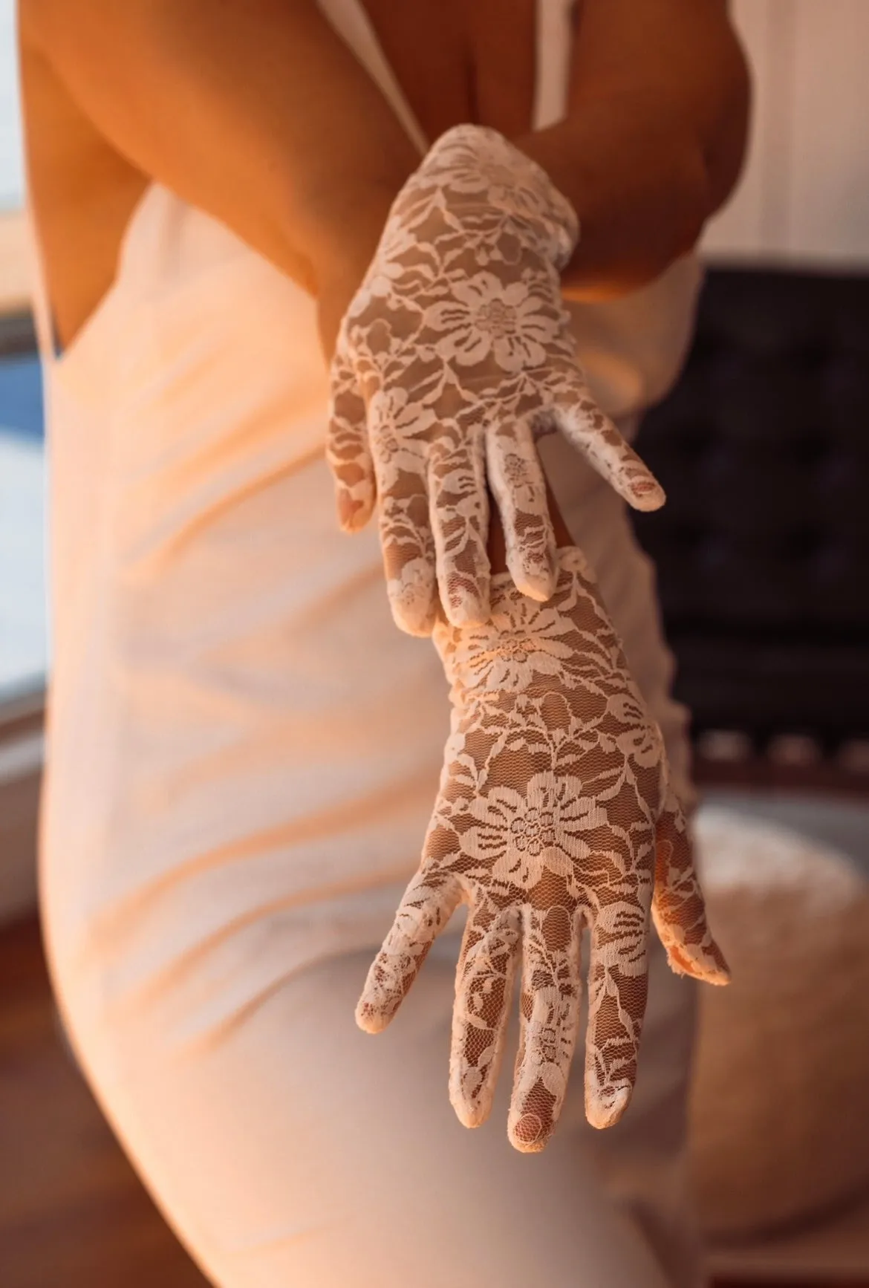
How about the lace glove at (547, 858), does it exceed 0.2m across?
no
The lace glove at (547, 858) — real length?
Looks like 0.205m.
